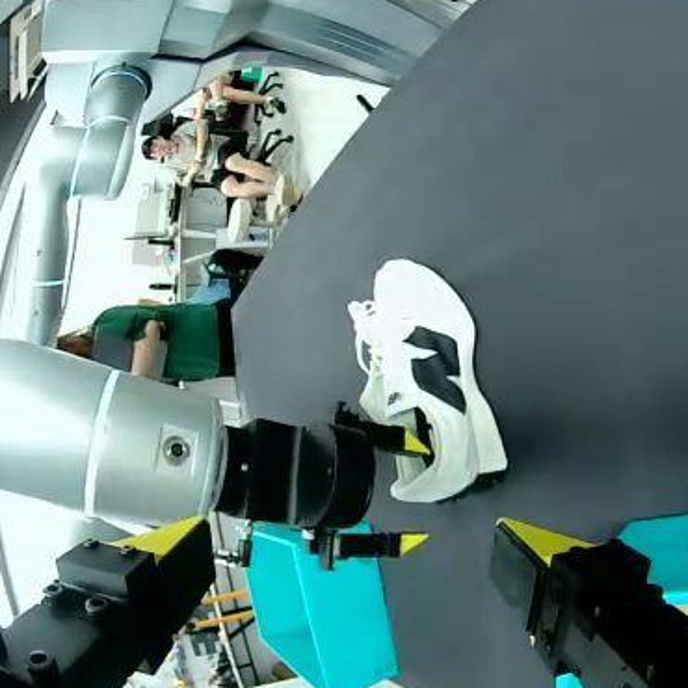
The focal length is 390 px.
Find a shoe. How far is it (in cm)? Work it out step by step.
Location: (413, 331)
Opposite edges: (361, 393), (473, 367)
Span in pixels = √((473 − 361)² + (393 − 367)²) = 115 px
Real span ≈ 12.9 cm
Depth = focal length × real span ÷ span in pixels = 390 × 12.9 ÷ 115 = 43.7 cm
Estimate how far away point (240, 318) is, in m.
1.19
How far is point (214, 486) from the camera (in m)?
0.22
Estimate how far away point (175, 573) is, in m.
0.08
